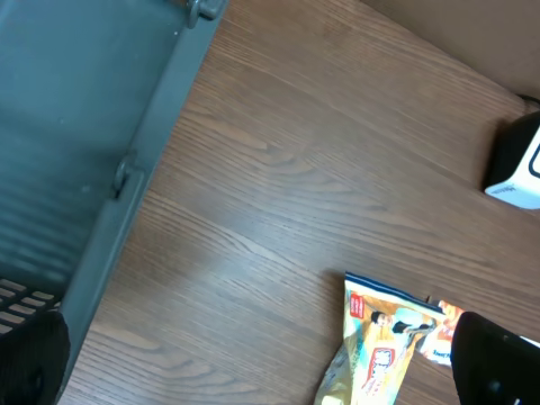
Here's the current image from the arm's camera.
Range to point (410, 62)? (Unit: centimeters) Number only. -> 53.9
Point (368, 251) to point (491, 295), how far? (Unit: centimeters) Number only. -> 20.0
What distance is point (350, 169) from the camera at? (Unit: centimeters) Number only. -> 50.6
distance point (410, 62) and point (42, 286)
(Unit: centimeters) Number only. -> 57.1
